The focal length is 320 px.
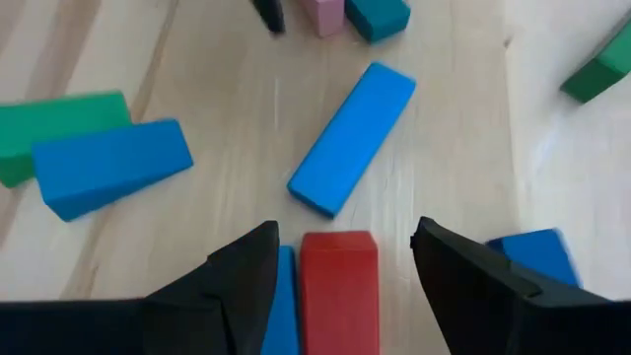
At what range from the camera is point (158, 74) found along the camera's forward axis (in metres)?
0.173

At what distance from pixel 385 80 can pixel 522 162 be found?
77 millimetres

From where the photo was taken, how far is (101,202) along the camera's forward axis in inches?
5.81

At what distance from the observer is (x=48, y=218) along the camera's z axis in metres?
0.150

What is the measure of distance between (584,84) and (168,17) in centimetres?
22.4

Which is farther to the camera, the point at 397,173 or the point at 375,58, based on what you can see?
the point at 375,58

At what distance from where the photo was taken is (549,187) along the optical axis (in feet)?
0.487

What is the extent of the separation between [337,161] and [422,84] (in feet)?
0.224

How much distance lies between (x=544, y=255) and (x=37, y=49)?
0.908 feet

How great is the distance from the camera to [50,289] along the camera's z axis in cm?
14.0

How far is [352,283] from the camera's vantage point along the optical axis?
0.115m

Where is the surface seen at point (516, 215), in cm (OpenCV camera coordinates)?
(9.2, 1.6, 14.5)

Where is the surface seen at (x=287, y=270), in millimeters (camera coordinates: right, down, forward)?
(-11, 36, 127)

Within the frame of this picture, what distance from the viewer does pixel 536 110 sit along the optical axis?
0.528ft

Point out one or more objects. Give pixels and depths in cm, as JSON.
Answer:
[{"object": "red block", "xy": [338, 286], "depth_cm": 11.5}, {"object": "long blue bar", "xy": [353, 137], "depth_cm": 14.3}]

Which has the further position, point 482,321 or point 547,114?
point 547,114

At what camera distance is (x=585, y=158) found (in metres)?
0.153

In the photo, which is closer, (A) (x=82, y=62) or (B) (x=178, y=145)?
(B) (x=178, y=145)
